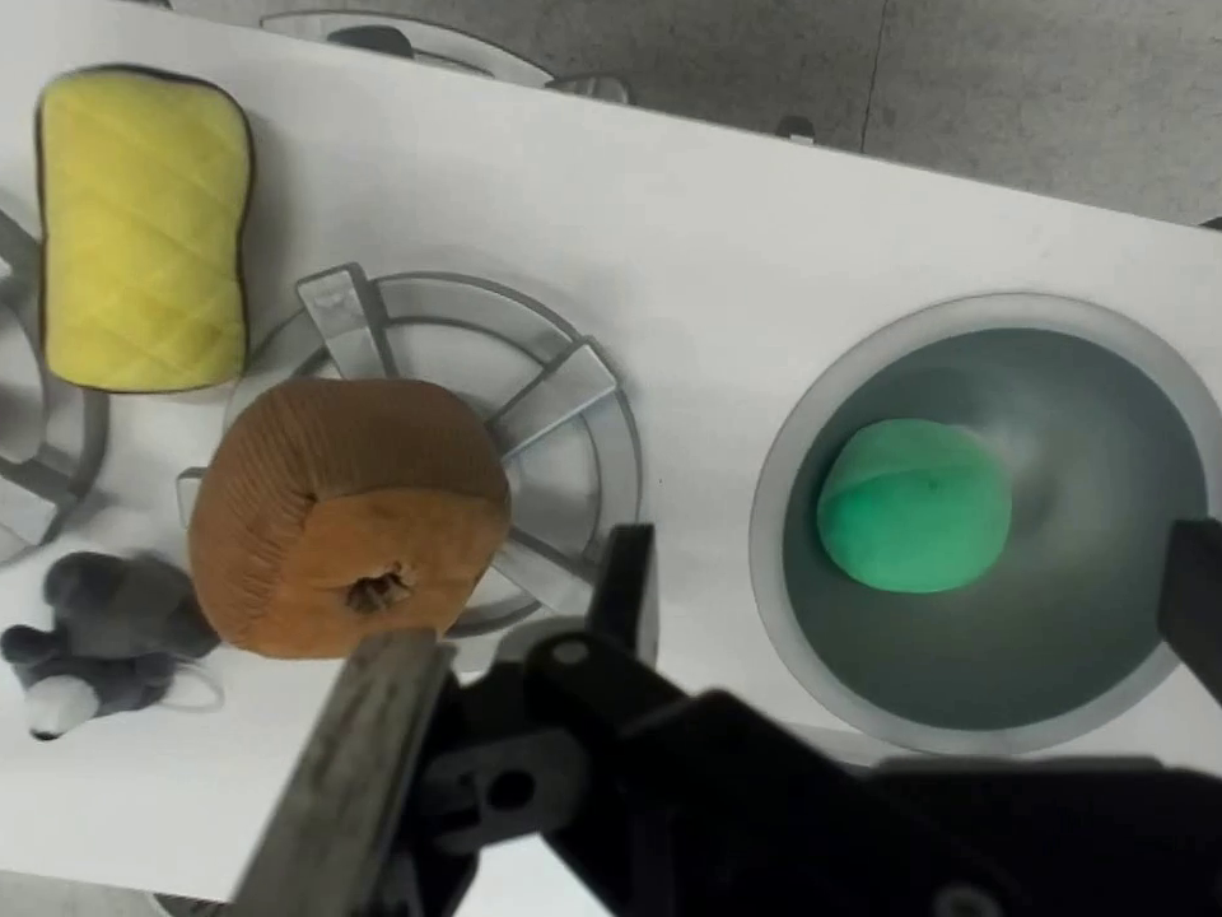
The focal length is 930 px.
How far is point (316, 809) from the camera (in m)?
0.088
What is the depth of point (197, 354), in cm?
26.8
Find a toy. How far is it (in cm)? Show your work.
Position in the image: (917, 507)
Opposite edges: (817, 499), (1011, 512)
Span in the image = √((1011 - 817)² + (512 - 499)²) = 194 px
True span ≈ 6.6 cm
Depth = focal length × true span / span in the image = 930 × 6.6 / 194 = 31.6 cm
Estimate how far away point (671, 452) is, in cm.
30.6
